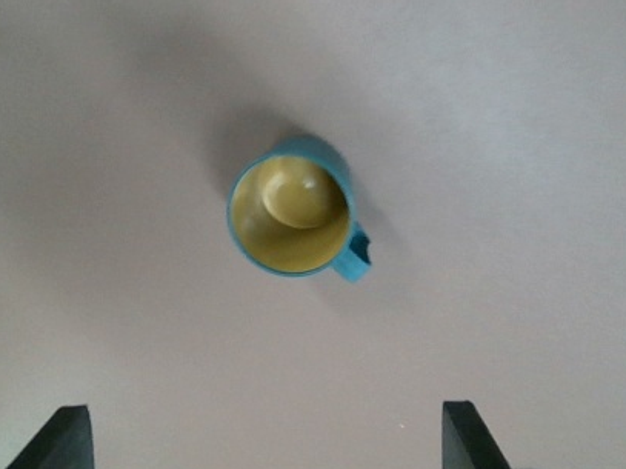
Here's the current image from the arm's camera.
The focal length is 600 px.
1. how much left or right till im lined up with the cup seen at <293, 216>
right 0.3 centimeters
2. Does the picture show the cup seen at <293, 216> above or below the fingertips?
above
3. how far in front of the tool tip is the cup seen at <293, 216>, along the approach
30.1 centimeters
